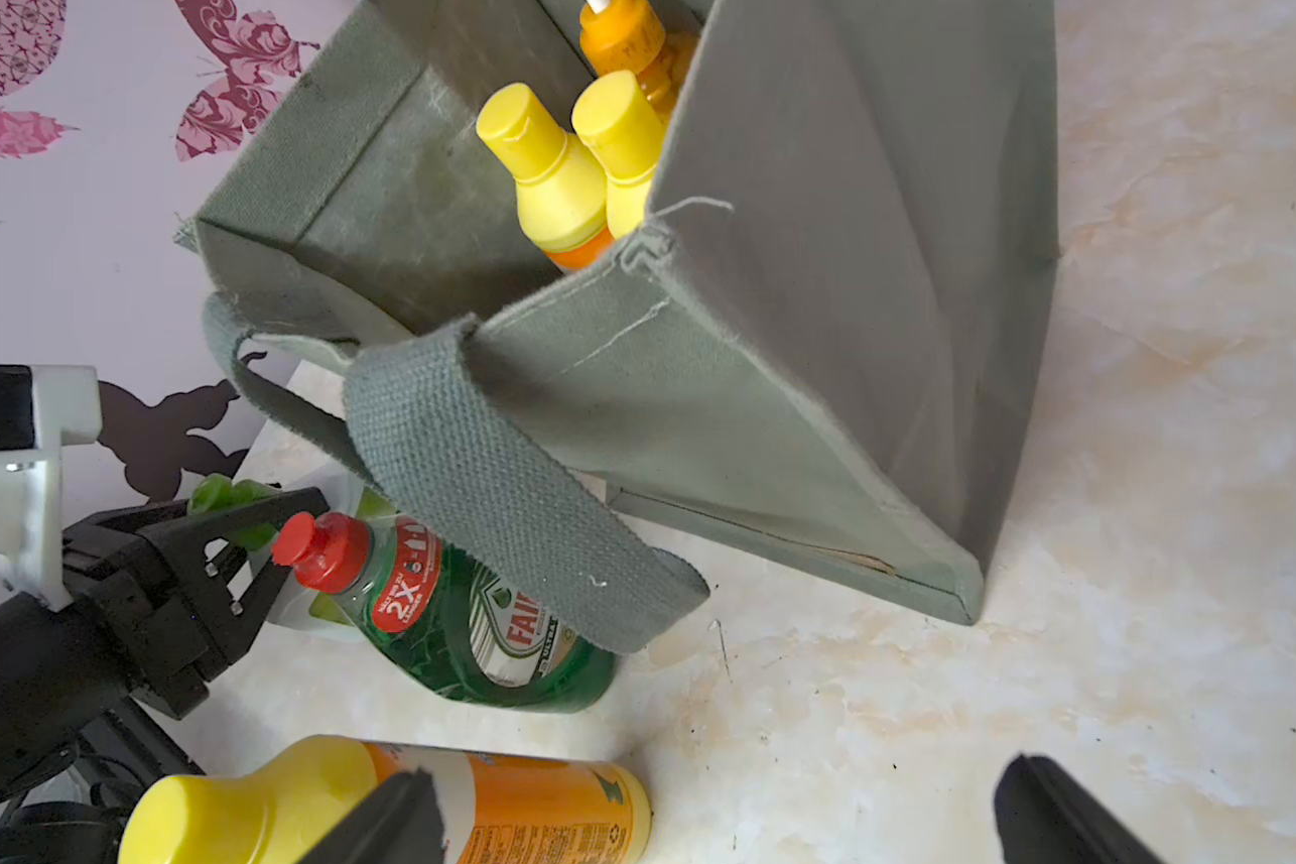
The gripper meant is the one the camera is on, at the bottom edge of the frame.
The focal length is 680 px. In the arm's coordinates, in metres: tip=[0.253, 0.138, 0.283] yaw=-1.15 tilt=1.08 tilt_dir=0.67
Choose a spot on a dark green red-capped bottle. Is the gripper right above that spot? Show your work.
Dark green red-capped bottle: pixel (458, 613)
Going straight down, the gripper lands at: (972, 855)
Gap right in the image ≈ -0.203 m
Gap up in the image ≈ 0.090 m
Image right, in the arm's axes = (cos(yaw), sin(yaw)) = (cos(-1.15), sin(-1.15)) = (0.408, -0.913)
Image up, in the arm's axes = (-sin(yaw), cos(yaw)) = (0.913, 0.408)
Move = gap right · image right + gap up · image up = -0.203 · (0.408, -0.913) + 0.090 · (0.913, 0.408) = (-0.001, 0.222) m
Goal = tip + move = (0.253, 0.138) + (-0.001, 0.222) = (0.252, 0.360) m
Distance to move = √((-0.001)² + 0.222²) = 0.222 m
Lined up (within 0.02 m)? 0.222 ≥ 0.02, so no
